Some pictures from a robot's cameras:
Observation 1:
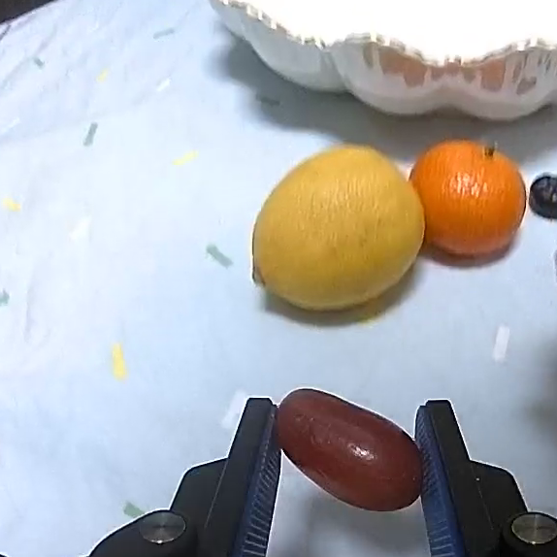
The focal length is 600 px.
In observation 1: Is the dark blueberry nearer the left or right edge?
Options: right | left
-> right
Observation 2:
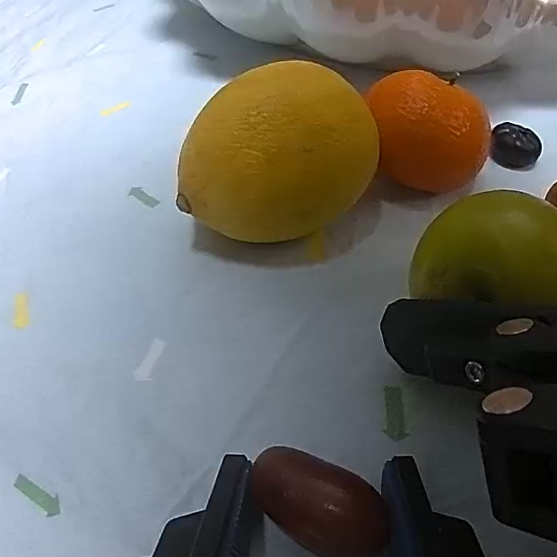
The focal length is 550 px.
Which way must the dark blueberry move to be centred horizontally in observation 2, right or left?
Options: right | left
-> left
